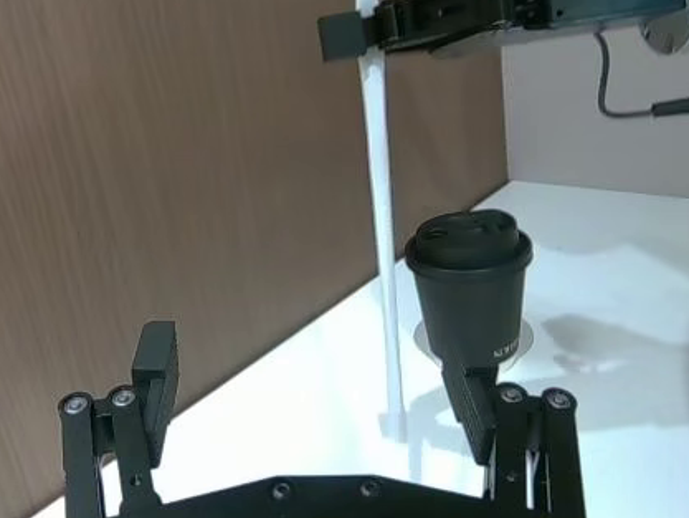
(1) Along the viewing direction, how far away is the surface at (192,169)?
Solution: 46.4 cm
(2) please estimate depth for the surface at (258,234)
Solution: 53.2 cm
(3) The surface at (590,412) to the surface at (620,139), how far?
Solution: 43.7 cm
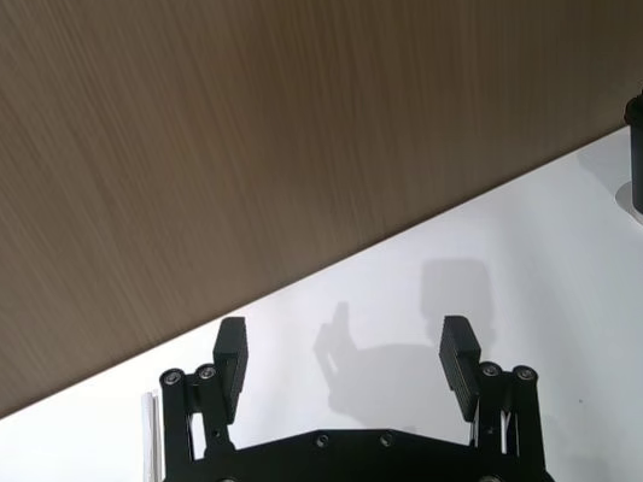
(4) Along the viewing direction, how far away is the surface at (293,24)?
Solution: 33.6 cm
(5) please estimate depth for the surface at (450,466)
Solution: 11.6 cm
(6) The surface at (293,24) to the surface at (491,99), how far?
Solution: 21.5 cm
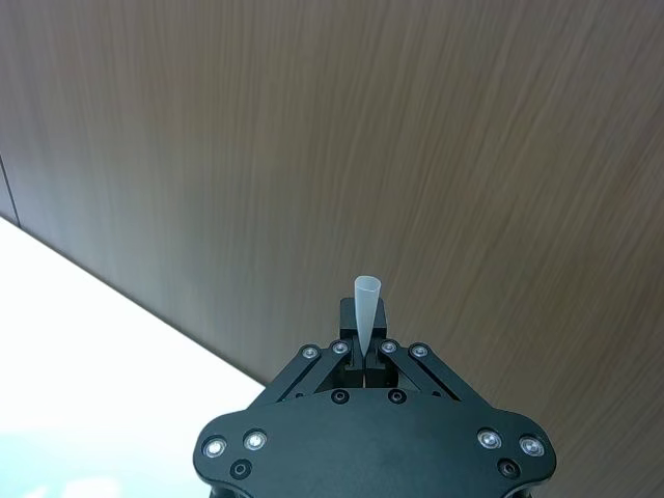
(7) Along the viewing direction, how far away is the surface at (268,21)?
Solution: 28.0 cm
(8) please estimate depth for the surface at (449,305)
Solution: 29.6 cm
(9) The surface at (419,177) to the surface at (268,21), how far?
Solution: 15.1 cm
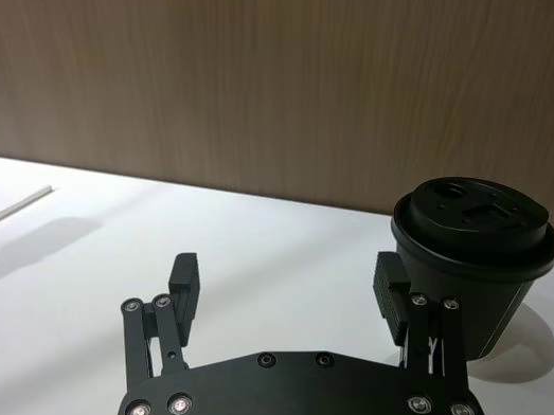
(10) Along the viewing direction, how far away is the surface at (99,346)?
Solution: 29.0 cm
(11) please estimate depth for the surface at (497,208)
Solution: 23.6 cm
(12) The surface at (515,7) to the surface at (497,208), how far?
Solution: 18.1 cm
